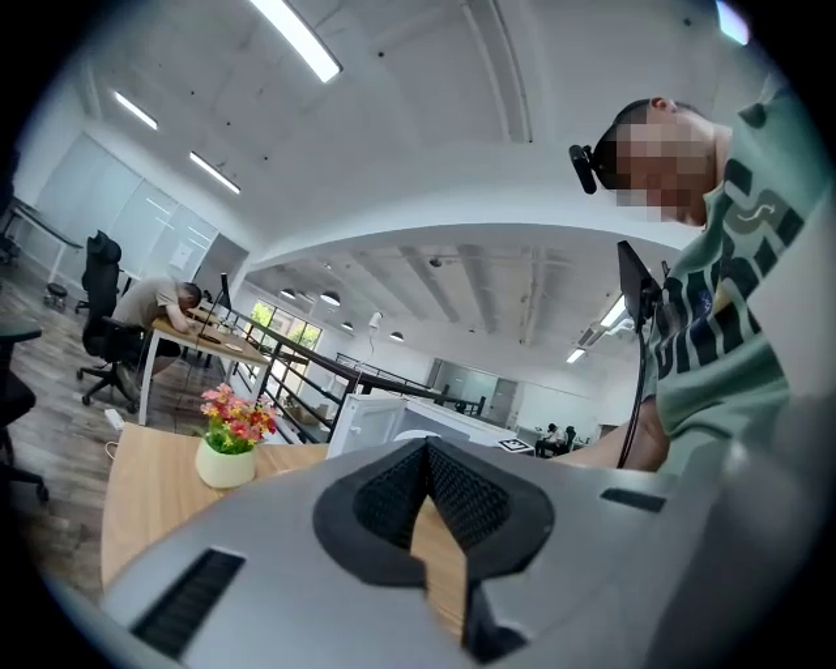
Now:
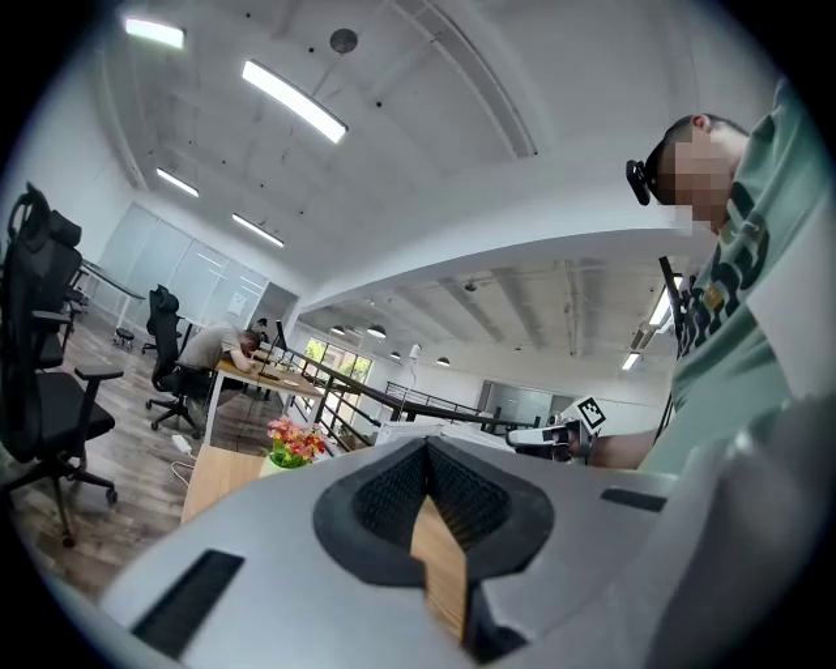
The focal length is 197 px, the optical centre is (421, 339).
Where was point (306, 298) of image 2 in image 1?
[256, 254]
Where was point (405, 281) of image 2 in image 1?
[368, 246]
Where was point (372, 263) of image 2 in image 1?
[336, 222]
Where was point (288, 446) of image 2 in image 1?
[227, 426]
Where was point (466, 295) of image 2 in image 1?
[429, 271]
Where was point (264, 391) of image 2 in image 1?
[205, 356]
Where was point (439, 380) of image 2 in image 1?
[391, 355]
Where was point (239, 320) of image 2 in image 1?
[182, 275]
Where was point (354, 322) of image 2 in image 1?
[307, 286]
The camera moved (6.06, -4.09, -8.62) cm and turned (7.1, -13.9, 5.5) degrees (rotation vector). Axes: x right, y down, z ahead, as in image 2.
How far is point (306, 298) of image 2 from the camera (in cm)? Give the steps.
In image 1: (256, 254)
Lens distortion: too large to triangulate
Estimated depth ~ 479.6 cm
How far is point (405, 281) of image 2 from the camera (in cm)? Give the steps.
In image 1: (368, 246)
Lens distortion: small
Without the rotation = (368, 246) rotated by (-7.1, 13.9, -5.5) degrees = (412, 280)
Shift in x = 412 - 405 = 7 px, too small to triangulate
Estimated depth ~ 205.8 cm
